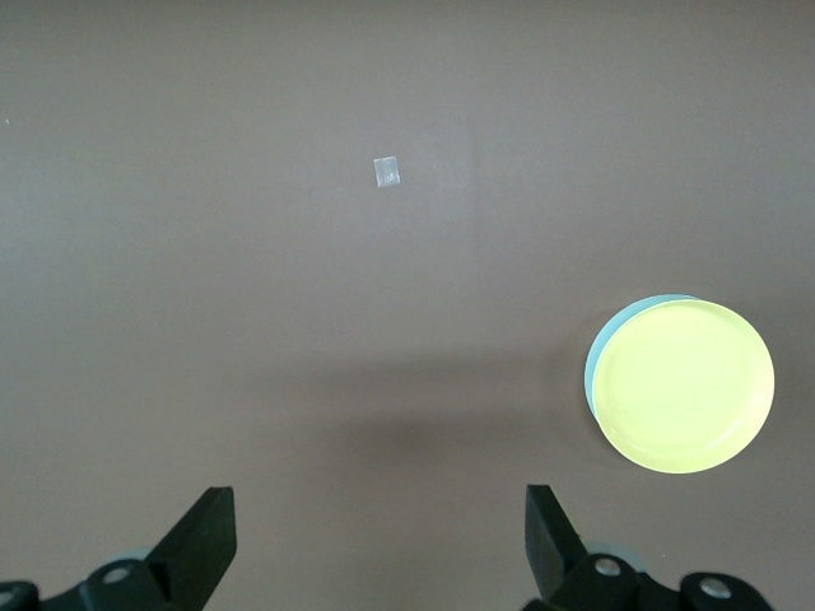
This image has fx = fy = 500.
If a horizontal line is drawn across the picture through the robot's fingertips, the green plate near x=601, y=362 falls above it.
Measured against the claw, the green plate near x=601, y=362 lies right.
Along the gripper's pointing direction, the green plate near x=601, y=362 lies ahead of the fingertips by 35.4 centimeters.
